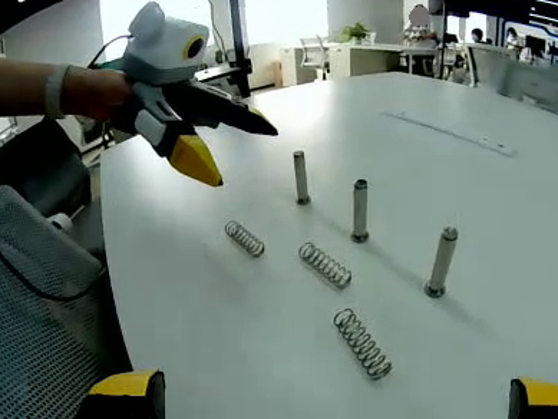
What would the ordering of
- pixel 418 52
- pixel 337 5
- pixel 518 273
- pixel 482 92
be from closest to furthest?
pixel 518 273 < pixel 482 92 < pixel 418 52 < pixel 337 5

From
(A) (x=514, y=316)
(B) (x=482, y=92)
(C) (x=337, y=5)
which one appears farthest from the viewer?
(C) (x=337, y=5)

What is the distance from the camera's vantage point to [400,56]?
11.330 feet

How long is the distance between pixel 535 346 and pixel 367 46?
376.6cm

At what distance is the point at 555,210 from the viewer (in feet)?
0.856

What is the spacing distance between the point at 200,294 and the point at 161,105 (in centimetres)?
16.2

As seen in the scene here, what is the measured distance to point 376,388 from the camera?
153 mm

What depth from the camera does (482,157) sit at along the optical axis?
0.395 meters

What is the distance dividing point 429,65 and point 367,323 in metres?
4.181

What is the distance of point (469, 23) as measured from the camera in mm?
3465

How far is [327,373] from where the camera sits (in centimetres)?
16.9

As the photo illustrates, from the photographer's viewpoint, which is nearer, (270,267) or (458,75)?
(270,267)

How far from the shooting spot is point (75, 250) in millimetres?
282

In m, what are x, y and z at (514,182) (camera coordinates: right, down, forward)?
(0.316, -0.044, 0.323)

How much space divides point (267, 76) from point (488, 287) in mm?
4763

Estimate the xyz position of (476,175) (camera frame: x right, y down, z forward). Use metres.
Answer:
(0.265, -0.051, 0.349)

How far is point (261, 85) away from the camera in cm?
448.1

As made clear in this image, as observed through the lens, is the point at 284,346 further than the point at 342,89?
No

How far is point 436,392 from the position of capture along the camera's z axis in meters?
0.140

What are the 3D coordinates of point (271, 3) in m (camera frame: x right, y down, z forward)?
(-0.236, -3.059, 3.786)

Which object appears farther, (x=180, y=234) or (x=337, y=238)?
(x=180, y=234)

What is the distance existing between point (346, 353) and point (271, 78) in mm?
4804

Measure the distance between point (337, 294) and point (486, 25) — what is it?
5.057 meters
